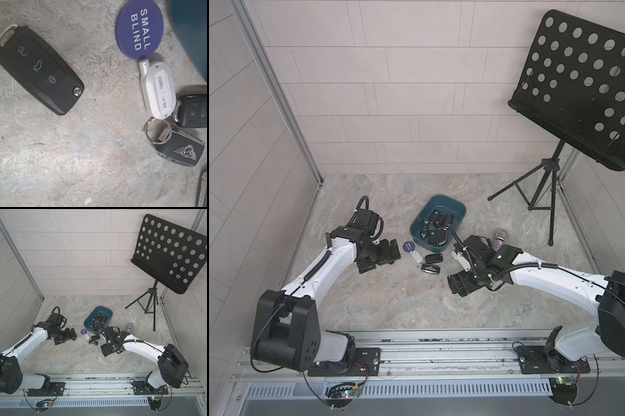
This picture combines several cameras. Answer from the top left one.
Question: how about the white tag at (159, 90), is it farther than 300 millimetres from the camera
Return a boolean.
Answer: false

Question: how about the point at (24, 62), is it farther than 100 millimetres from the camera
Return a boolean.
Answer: true

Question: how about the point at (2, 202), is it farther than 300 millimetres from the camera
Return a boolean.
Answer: false

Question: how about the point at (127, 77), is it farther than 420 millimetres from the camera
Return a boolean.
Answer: false

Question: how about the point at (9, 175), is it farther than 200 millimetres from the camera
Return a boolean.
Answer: false

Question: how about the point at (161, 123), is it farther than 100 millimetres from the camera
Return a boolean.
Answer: true

